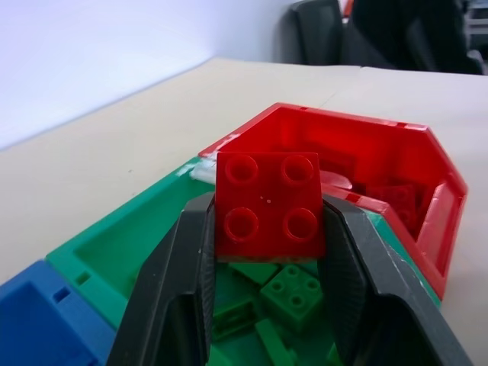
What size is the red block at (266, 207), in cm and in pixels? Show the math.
Actual size ≈ 3.1 cm
Endpoints: (215, 207), (322, 207)
Apparent size = 322 - 215 = 107 px
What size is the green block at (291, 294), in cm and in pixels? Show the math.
Actual size ≈ 3.3 cm
Endpoints: (272, 279), (315, 313)
Apparent size = √((315 - 272)² + (313 - 279)²) = 55 px
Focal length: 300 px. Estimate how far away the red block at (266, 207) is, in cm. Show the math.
Distance = focal length · actual size / apparent size = 300 · 3.1 / 107 = 8.7 cm
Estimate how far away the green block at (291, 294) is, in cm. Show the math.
Distance = focal length · actual size / apparent size = 300 · 3.3 / 55 = 18.0 cm
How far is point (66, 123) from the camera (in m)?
0.512
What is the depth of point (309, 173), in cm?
9.0
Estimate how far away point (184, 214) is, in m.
0.079
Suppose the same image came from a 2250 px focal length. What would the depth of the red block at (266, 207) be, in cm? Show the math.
Distance = focal length · actual size / apparent size = 2250 · 3.1 / 107 = 65.2 cm
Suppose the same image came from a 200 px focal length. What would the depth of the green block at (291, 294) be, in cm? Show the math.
Distance = focal length · actual size / apparent size = 200 · 3.3 / 55 = 12.0 cm
